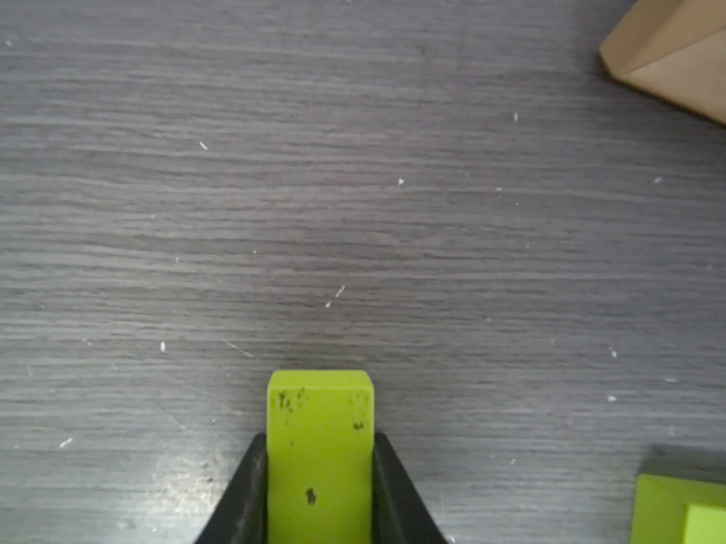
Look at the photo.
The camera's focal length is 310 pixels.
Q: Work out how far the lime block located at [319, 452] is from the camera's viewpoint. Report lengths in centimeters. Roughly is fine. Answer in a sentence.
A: From the viewpoint of this photo, the lime block located at [319, 452] is 8 cm away.
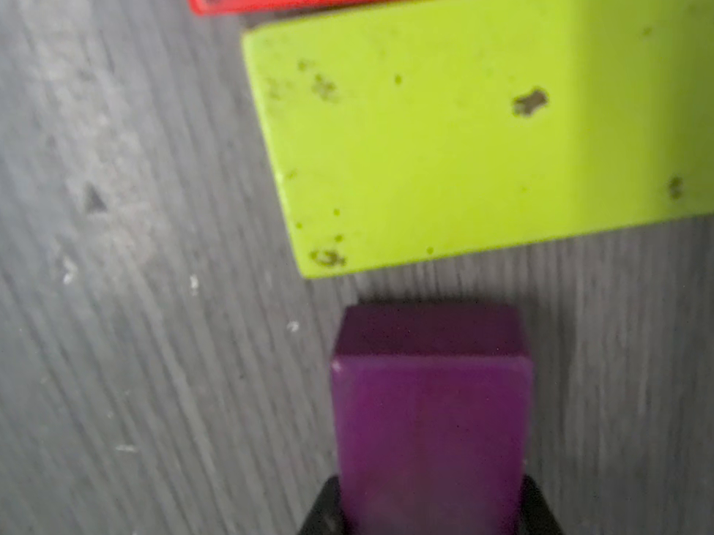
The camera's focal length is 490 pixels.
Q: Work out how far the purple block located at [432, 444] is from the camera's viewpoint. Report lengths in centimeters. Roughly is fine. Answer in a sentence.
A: From the viewpoint of this photo, the purple block located at [432, 444] is 8 cm away.
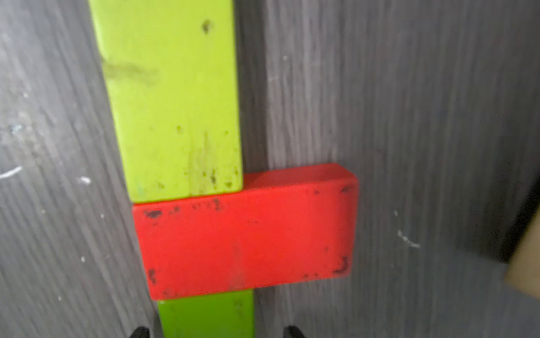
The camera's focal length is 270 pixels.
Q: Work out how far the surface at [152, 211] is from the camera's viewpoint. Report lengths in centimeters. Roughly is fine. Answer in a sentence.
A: From the viewpoint of this photo, the surface at [152, 211] is 7 cm away.
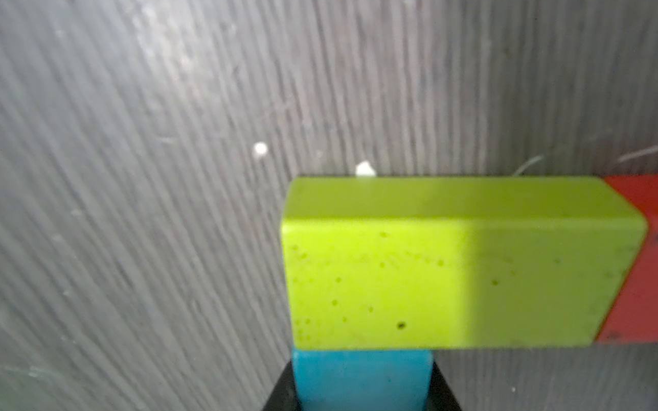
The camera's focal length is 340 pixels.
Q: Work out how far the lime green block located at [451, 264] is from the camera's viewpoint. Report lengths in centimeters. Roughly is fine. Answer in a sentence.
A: From the viewpoint of this photo, the lime green block located at [451, 264] is 6 cm away.
